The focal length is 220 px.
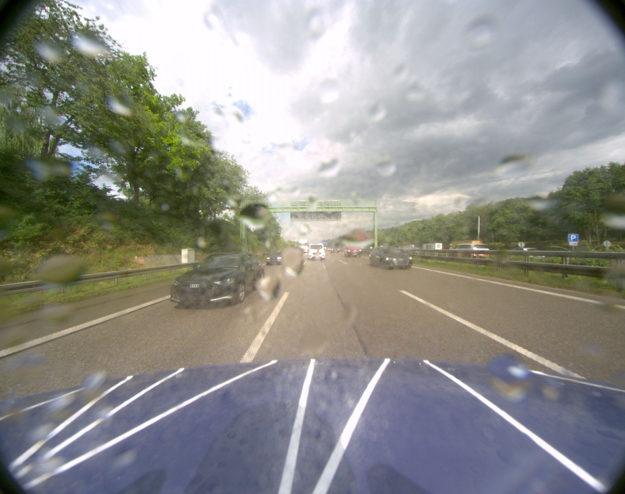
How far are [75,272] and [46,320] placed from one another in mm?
7056

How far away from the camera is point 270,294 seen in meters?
7.87

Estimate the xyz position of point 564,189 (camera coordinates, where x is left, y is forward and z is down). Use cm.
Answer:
(-4989, 4372, -1188)

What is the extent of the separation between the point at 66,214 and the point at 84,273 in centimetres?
526

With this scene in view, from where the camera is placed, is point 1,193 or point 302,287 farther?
point 1,193

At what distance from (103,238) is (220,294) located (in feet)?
45.6

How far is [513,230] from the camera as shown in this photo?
53915 mm

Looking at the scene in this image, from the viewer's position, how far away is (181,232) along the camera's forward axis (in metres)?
22.1

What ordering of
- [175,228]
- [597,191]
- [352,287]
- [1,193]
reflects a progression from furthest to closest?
[597,191] → [175,228] → [1,193] → [352,287]

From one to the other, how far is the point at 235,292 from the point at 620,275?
33.4 feet

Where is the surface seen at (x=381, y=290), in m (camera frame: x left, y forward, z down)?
(-2.50, 8.07, 1.50)

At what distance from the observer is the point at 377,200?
33469mm

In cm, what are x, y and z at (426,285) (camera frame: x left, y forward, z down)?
(-443, 859, 143)

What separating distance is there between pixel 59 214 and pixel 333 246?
161ft

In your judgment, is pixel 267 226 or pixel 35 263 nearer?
pixel 35 263

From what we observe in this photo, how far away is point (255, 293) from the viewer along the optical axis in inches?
320

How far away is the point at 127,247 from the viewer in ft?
51.9

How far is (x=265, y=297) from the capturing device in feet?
24.6

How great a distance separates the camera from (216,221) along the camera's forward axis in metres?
32.7

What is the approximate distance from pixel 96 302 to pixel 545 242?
85.1m

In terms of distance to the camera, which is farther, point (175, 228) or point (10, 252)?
point (175, 228)

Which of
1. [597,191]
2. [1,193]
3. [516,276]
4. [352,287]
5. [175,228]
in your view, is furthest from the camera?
[597,191]

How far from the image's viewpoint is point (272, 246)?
6624 cm
